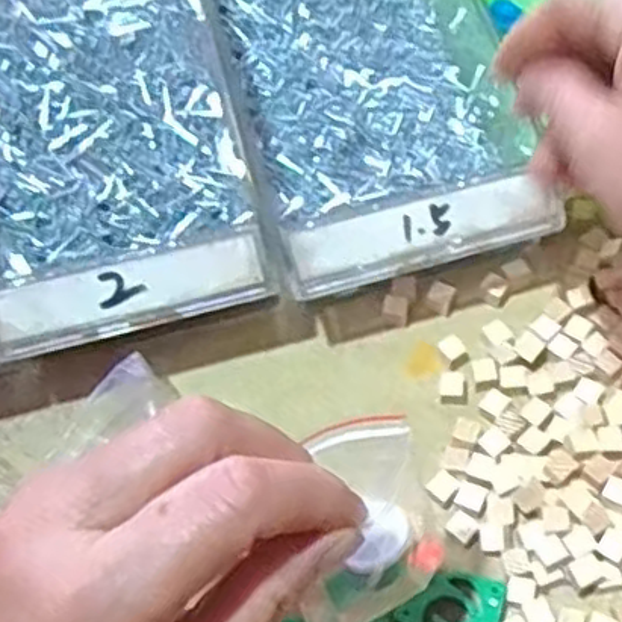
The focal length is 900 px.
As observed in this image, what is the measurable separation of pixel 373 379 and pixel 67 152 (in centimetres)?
17.7

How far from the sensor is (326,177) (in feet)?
1.484

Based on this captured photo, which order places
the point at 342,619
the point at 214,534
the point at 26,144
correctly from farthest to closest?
the point at 26,144, the point at 342,619, the point at 214,534

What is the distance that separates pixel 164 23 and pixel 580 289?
9.63 inches

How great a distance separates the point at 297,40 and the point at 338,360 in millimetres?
186

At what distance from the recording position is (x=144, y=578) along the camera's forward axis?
19.9 centimetres

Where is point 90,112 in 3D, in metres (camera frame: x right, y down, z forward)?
(-0.103, -0.092, 0.459)

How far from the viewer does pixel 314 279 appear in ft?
1.236

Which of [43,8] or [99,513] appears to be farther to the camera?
[43,8]

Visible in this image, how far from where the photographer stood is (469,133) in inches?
17.89

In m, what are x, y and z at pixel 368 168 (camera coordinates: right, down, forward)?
(0.030, -0.069, 0.455)

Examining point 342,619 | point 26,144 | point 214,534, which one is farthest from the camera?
point 26,144

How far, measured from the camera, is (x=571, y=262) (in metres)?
0.420

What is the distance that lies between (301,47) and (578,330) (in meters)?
0.217

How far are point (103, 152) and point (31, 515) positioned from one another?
26.2cm

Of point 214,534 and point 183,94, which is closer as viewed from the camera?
point 214,534

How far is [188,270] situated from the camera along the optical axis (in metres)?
0.381

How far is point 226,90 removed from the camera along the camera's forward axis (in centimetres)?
46.9

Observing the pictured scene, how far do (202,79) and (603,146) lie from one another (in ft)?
0.792

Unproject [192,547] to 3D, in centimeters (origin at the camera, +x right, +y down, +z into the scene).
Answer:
(-2.6, 5.3, 20.1)

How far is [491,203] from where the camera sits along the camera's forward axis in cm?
38.1

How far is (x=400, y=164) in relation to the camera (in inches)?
17.84

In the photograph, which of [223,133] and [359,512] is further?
[223,133]
